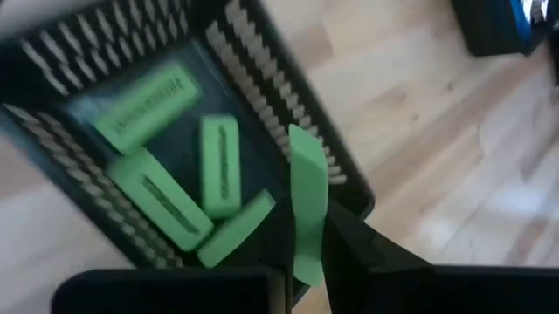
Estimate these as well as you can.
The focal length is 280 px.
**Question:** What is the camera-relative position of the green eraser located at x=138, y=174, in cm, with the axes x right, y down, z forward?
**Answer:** (-7.4, 0.7, 14.6)

